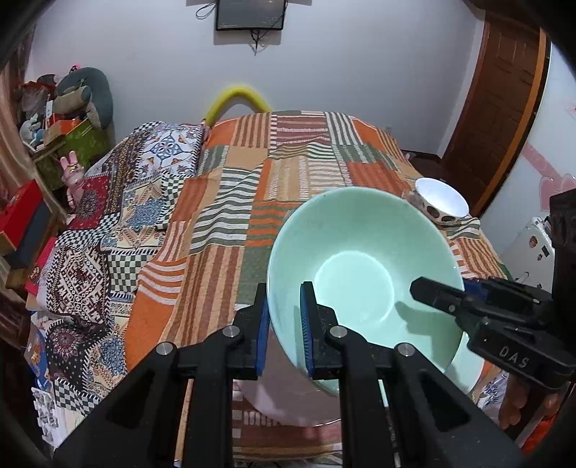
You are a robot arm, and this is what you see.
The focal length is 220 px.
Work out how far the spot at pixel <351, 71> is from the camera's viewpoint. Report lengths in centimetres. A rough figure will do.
123 cm.
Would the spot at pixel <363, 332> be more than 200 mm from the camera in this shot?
No.
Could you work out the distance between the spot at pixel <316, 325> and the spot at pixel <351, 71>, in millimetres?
1714 mm.
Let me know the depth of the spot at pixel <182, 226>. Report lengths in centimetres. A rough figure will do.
45 cm.
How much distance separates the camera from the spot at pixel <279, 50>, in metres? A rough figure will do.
1.04 m.
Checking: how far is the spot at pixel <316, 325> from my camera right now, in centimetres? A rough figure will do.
8 cm.
